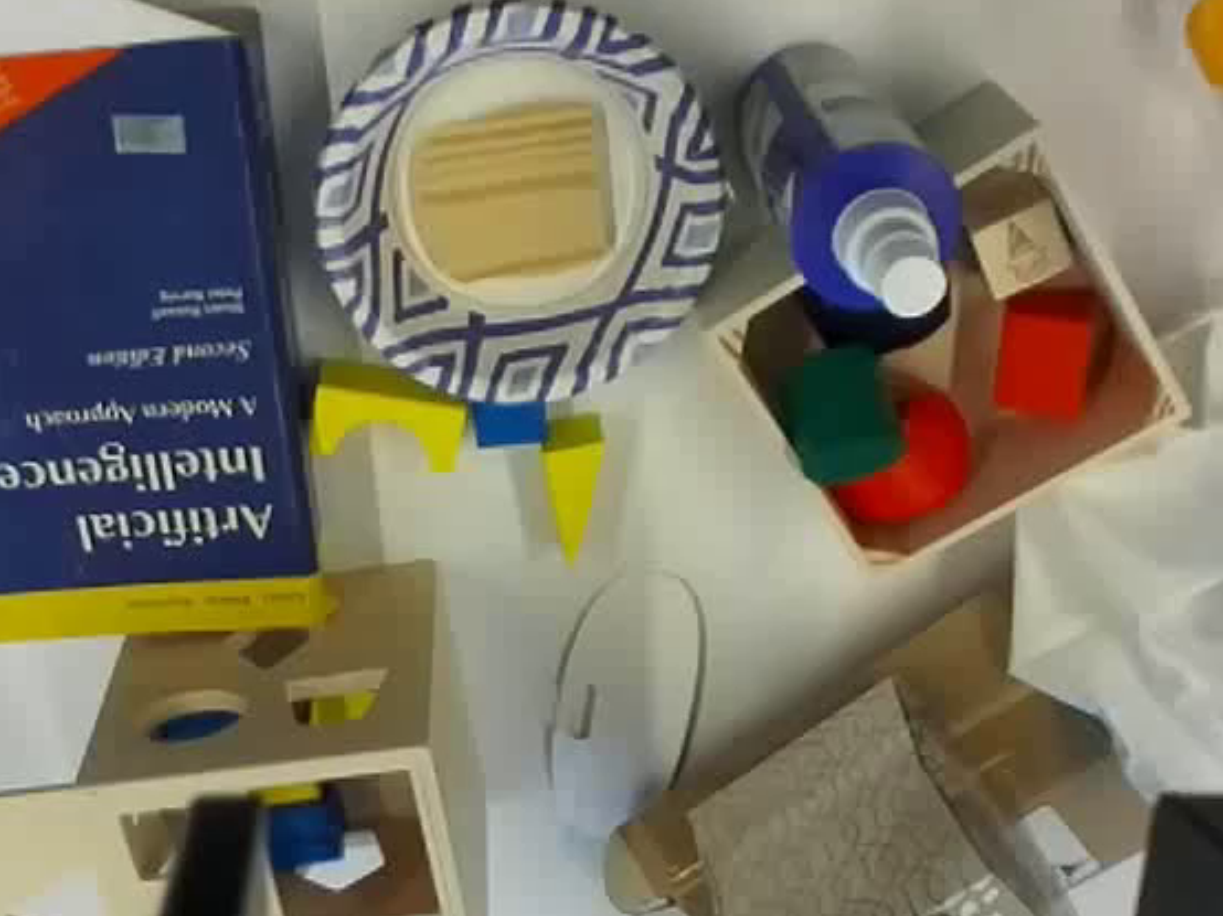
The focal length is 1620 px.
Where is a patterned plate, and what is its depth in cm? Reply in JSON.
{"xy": [380, 270], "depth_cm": 62.9}
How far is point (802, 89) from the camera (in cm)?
53.4
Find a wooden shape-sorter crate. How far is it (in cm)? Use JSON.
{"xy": [292, 691], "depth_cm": 64.9}
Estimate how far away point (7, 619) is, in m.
0.700
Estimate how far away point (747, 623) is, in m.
0.743
